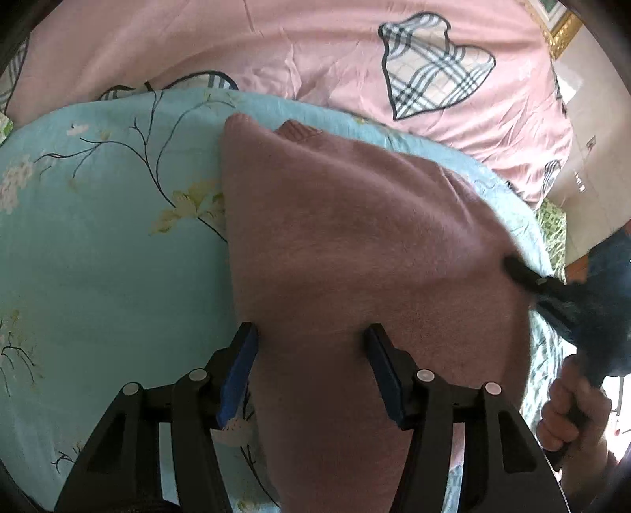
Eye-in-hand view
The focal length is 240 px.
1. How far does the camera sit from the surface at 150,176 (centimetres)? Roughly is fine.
15
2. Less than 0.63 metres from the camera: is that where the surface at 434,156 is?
Yep.
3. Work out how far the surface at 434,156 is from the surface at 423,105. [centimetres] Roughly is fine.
8
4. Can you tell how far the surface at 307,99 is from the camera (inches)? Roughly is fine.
9
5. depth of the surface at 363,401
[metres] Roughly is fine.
0.10
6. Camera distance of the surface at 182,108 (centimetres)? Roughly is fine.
17
